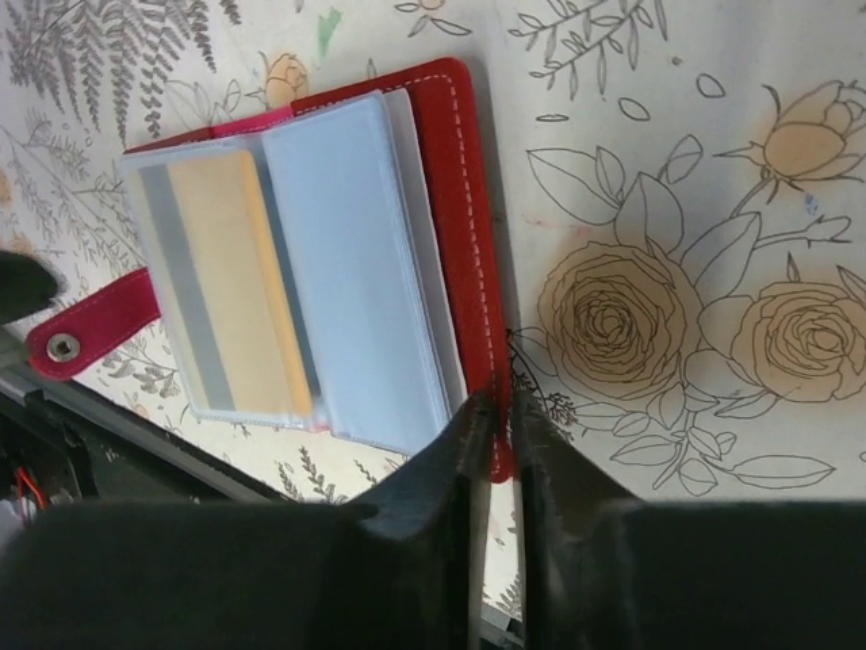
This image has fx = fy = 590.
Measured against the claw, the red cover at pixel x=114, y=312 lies left.
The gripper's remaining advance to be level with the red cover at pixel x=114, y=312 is 0.043 m.
